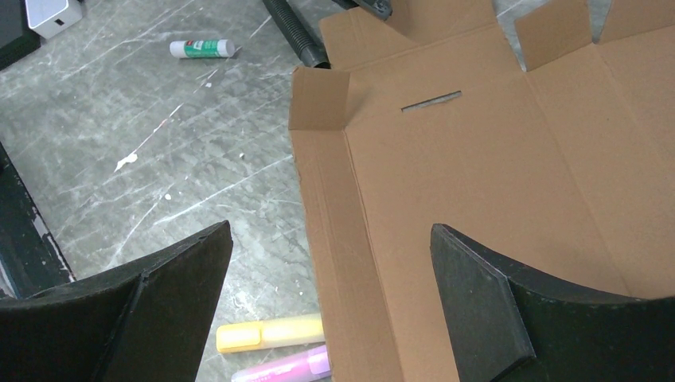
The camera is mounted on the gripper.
From the look of it, the black ribbed plastic hose seen at column 310, row 53 is 36.8 cm from the camera.
The approach depth from the fingertips to the yellow highlighter seen at column 294, row 330 is about 1.5 cm.
Seen from the wrist camera, the yellow highlighter seen at column 294, row 330 is offset from the fingertips by 3.7 cm left.
The camera is separated from the purple highlighter seen at column 306, row 366 by 28.1 cm.
Along where the gripper points, the separation between its tips and the green-and-white glue stick is 31.6 cm.
